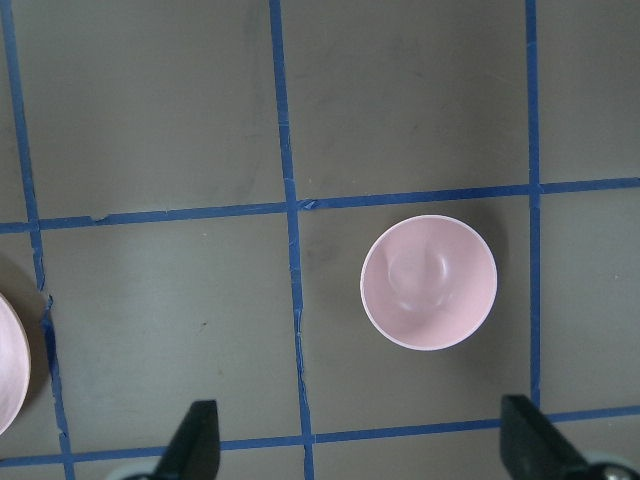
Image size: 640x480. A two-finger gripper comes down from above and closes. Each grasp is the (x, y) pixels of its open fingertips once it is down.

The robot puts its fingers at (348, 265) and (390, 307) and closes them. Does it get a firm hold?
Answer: No

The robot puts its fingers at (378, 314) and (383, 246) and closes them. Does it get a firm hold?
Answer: No

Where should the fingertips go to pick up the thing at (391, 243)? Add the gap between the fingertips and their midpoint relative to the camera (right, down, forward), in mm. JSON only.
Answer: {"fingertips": [[406, 266], [409, 196]], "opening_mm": 63, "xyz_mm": [78, -9, 420]}

